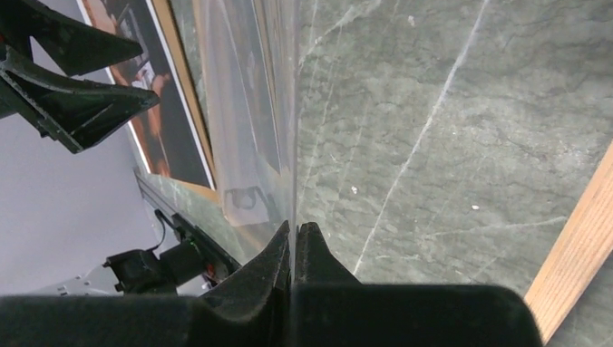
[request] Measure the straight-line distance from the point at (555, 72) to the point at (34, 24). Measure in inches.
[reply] 15.5 in
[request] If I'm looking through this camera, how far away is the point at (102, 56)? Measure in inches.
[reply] 15.3 in
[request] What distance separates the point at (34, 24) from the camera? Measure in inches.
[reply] 13.5 in
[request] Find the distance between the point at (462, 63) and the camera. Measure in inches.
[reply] 7.6 in
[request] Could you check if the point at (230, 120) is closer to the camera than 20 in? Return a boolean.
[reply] True
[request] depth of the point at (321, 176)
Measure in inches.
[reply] 12.8 in
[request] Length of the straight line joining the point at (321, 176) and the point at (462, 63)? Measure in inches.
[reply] 6.2 in
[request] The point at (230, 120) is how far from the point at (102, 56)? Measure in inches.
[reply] 5.7 in
